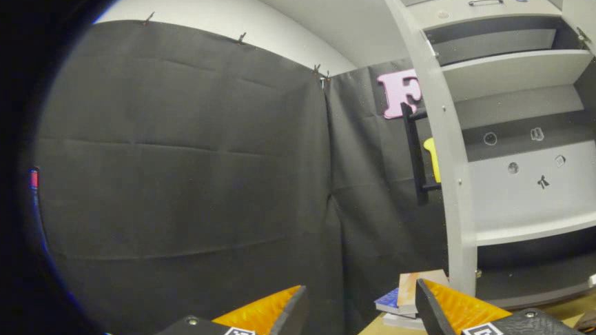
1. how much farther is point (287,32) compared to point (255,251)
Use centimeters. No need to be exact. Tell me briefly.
About 93 centimeters further away.
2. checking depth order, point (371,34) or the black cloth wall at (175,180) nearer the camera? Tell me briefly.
The black cloth wall at (175,180) is closer.
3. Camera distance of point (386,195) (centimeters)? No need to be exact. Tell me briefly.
94 centimeters from the camera.
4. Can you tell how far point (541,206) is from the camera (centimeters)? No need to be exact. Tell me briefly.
It's 33 centimeters away.
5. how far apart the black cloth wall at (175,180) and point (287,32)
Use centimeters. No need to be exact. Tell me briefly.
Best guess: 182 centimeters.
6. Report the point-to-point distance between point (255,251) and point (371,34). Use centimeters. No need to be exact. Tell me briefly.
Around 268 centimeters, point to point.
